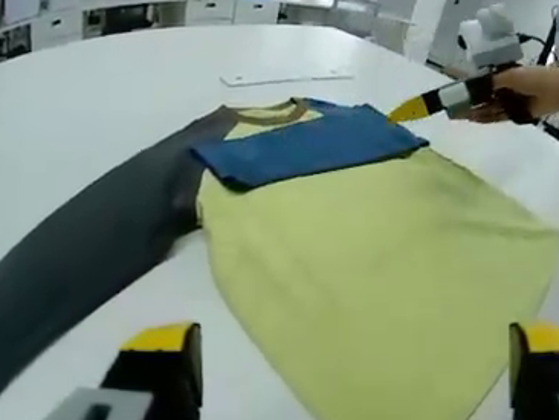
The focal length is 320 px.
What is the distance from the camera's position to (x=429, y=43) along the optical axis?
4121 mm

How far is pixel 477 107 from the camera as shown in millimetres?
344

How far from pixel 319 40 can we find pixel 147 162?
842 mm

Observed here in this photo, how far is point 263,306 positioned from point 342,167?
205mm

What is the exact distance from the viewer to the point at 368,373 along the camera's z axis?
18.6 centimetres

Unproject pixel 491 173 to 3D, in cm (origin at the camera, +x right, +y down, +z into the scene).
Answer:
(31.7, -5.4, 41.1)

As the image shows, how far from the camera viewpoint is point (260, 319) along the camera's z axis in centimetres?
21.4

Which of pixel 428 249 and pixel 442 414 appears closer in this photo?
pixel 442 414

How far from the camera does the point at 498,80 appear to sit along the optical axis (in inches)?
11.41

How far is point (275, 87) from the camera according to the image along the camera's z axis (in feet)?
1.82

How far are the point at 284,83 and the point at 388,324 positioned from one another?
1.604 feet

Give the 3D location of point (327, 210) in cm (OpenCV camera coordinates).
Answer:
(4.6, 0.0, 30.8)

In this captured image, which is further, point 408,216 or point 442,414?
point 408,216

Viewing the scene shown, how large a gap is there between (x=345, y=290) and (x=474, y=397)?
0.418 feet

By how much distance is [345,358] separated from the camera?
0.20 metres

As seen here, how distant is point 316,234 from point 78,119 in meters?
0.39

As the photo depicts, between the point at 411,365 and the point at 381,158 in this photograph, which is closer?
the point at 411,365

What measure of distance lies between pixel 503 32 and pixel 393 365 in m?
0.37

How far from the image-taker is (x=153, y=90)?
1.627 ft

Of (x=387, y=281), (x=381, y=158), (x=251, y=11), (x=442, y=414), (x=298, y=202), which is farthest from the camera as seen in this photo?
(x=251, y=11)

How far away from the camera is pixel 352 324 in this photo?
21.4 centimetres

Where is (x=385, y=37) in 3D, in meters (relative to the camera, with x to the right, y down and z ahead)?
(1.280, -2.237, 3.568)

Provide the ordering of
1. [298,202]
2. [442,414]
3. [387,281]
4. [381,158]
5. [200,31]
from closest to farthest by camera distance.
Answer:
[442,414], [387,281], [298,202], [381,158], [200,31]
